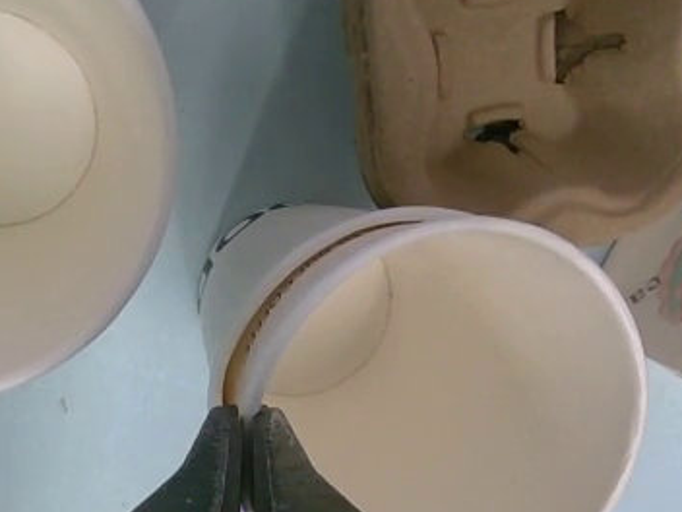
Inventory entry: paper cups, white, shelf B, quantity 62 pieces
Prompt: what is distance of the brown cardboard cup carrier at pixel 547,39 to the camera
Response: 0.252 metres

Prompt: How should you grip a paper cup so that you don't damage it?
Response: Gently, without crushing it

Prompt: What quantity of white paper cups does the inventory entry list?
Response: The entry lists 62 pieces.

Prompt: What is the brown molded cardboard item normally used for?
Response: Carrying several drinks at once

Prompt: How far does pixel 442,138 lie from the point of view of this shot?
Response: 0.251 metres

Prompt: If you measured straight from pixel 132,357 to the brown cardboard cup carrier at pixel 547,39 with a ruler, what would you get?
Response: 0.171 metres

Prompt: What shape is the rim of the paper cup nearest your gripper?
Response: The rim is round.

